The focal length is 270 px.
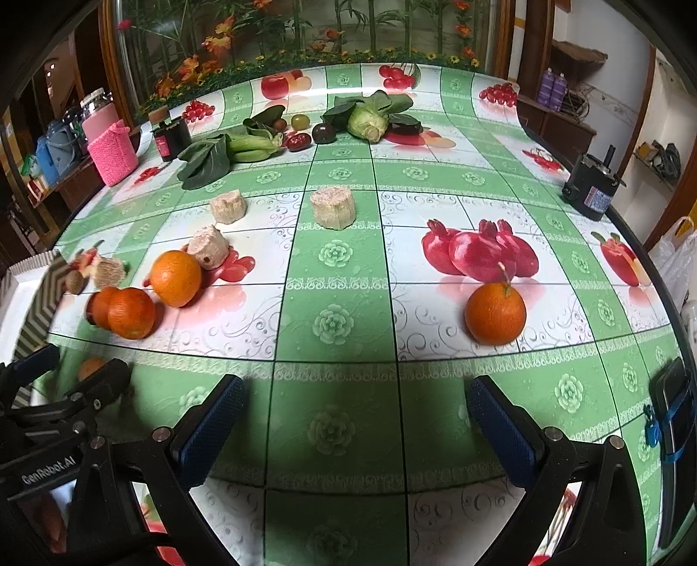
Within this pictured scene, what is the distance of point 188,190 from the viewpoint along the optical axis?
0.732 feet

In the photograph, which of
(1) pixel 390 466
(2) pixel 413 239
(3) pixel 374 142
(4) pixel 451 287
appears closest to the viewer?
(1) pixel 390 466

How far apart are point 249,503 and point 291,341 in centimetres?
8.1

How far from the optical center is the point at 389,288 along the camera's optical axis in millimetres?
146

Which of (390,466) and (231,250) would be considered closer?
(390,466)

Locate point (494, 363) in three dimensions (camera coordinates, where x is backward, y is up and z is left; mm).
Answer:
(-119, -32, -69)

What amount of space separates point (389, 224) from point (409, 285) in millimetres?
54

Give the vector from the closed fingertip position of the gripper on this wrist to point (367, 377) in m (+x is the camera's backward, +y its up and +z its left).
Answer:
(0.012, 0.002, -0.004)

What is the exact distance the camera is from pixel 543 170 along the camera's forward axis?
0.840 ft

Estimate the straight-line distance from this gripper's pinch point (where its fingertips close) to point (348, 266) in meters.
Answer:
0.062

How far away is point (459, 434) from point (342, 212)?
5.54 inches

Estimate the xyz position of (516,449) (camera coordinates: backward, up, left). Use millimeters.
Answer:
(-64, -47, -51)

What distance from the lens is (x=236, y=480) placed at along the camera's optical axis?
88mm

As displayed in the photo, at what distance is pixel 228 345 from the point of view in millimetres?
126

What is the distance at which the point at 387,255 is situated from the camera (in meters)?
0.160

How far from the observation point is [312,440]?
10.1 cm

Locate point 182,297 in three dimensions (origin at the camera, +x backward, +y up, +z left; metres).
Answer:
(-0.128, 0.002, 0.097)

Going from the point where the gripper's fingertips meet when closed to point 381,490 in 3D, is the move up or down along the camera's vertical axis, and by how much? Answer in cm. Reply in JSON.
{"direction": "down", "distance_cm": 4.0}

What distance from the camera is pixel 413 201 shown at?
0.194 metres

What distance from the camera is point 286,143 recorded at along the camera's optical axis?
0.267 meters

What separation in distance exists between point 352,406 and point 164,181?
0.340 meters

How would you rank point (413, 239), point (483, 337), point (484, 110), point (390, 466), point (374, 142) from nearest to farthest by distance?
point (390, 466)
point (483, 337)
point (413, 239)
point (374, 142)
point (484, 110)

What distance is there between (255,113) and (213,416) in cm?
47.4

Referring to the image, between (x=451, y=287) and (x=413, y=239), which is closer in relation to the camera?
(x=451, y=287)

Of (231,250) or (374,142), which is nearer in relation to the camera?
(231,250)

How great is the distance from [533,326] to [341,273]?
0.381 ft

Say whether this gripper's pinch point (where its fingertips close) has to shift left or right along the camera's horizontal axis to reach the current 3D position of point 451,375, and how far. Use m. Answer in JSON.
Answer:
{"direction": "right", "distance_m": 0.043}
